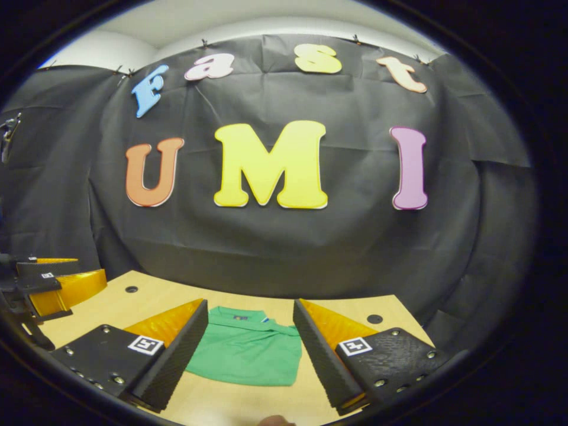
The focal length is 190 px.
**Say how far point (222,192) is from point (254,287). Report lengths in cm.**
about 37.5 cm

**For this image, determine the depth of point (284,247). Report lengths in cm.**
about 56.6 cm

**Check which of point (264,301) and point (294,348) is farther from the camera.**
point (264,301)

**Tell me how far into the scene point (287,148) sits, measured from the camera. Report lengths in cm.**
about 55.4 cm

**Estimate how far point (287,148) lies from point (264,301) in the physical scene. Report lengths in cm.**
about 56.1 cm

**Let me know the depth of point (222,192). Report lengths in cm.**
about 57.0 cm

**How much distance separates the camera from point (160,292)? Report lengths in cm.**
about 51.0 cm

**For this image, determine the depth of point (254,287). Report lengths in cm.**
about 59.4 cm

